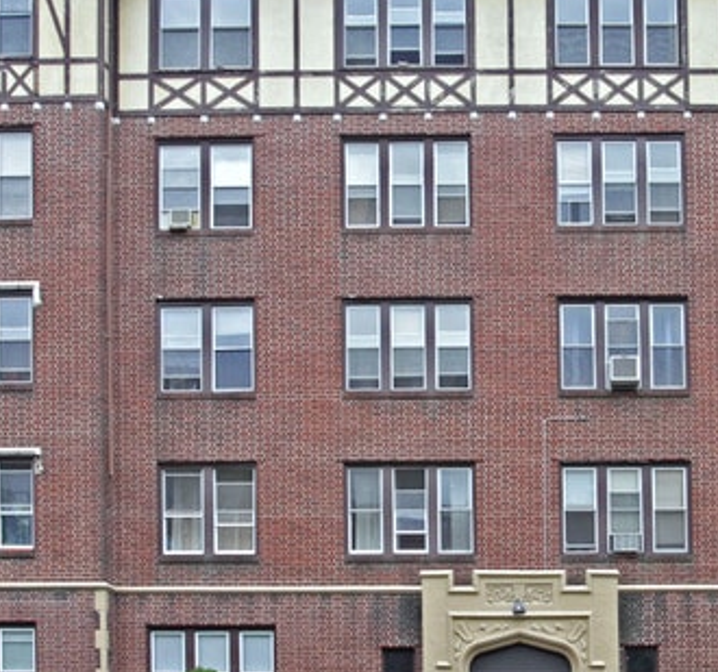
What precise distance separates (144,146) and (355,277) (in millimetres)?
4398

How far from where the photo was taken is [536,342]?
35.2 meters

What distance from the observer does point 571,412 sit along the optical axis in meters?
35.1

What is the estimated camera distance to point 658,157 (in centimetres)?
3546

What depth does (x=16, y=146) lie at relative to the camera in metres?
35.7

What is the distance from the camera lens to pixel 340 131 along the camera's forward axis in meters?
35.8

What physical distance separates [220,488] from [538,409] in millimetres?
5739

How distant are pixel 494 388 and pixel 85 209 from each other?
7.74 m

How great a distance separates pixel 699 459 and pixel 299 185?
855 cm

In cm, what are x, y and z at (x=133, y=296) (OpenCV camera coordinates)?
(-395, -69, 3578)

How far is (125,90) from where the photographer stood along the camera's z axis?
36.1m

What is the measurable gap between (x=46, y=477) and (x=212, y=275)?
4.53 metres

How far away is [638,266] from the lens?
3526 centimetres

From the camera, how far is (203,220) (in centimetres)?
3585

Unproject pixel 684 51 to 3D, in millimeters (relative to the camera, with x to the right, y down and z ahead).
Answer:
(5799, -5095, 35523)

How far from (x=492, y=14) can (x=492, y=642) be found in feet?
36.5

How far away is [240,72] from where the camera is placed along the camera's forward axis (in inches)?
1416

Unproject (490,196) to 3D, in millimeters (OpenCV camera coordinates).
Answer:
(2331, -2469, 35505)
